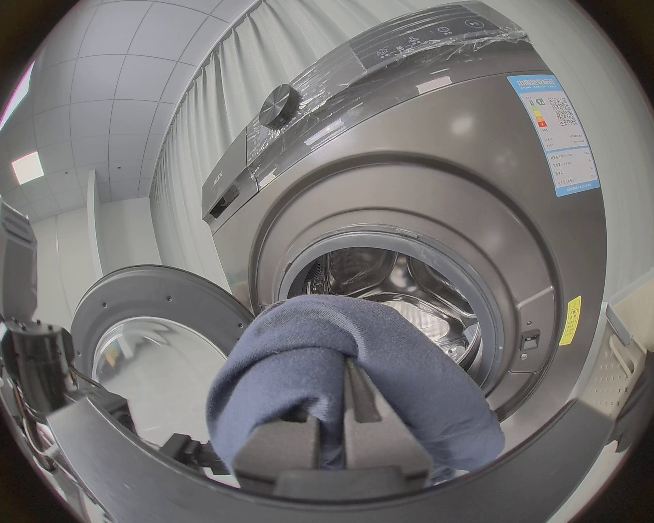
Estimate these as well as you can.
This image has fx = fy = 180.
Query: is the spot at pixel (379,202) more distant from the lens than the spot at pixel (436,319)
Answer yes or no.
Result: No.
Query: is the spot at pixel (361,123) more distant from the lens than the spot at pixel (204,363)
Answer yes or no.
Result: No.
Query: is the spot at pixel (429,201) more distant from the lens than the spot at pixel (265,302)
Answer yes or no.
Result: No.
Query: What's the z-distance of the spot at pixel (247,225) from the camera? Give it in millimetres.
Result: Around 267mm.
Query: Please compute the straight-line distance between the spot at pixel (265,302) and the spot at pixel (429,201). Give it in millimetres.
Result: Around 301mm.
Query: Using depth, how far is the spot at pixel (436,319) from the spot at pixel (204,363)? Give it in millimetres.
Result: Around 542mm.
